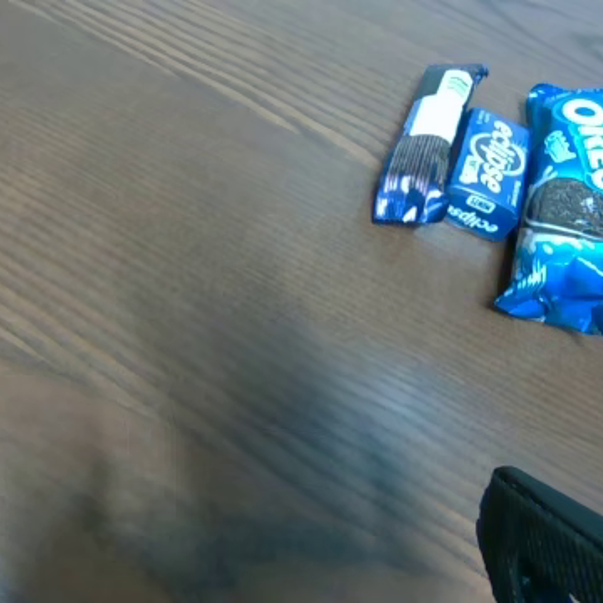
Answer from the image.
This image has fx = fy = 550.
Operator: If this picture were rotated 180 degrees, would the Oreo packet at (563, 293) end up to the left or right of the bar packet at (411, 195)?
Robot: left
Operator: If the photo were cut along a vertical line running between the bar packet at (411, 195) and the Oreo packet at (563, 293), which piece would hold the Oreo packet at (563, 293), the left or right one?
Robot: right
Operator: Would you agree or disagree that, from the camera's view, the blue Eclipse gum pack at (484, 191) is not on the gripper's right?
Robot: disagree
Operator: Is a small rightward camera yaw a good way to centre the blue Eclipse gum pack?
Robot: yes
